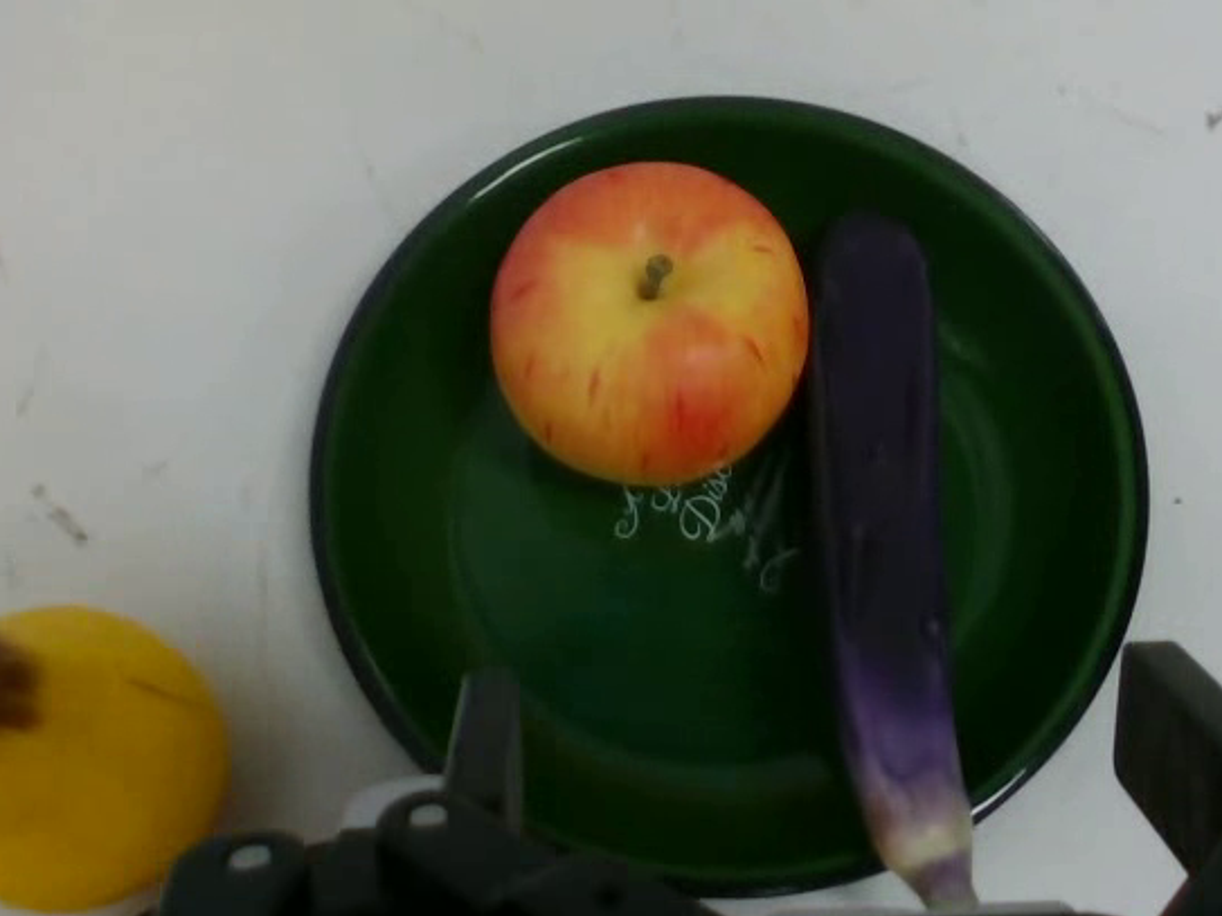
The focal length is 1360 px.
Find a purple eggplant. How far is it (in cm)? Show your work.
Position in the image: (883, 563)
Edges: (857, 217), (907, 886)
Size in pixels = sqrt((907 - 857)^2 + (886 - 217)^2) = 671 px
Real size ≈ 17.9 cm
Distance from the camera = focal length * real size / size in pixels = 1360 * 17.9 / 671 = 36.3 cm
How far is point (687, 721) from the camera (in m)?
0.38
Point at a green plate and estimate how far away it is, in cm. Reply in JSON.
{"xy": [550, 656], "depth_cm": 38.2}
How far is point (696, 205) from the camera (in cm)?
33.7
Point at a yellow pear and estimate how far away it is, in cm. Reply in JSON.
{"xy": [64, 752], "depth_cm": 31.0}
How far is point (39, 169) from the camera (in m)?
0.44
